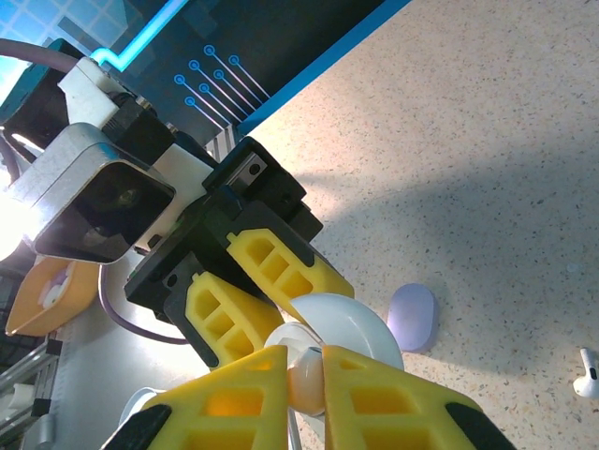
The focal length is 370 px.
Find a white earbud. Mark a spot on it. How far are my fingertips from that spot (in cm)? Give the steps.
Where the fingertips would meet: pixel (306, 365), depth ≈ 9.3 cm
White earbud: pixel (585, 391), depth ≈ 24.3 cm
Forward = object depth - fingertip depth = 24.3 - 9.3 = 15.0 cm
Right of the fingertips ≈ 18.9 cm
Down from the fingertips ≈ 7.4 cm
Distance = √(forward² + right² + down²) = √(15.0² + 18.9² + 7.4²) = 25.2 cm
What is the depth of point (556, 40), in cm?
37.8
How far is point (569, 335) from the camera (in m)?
0.27
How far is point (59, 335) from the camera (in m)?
0.76
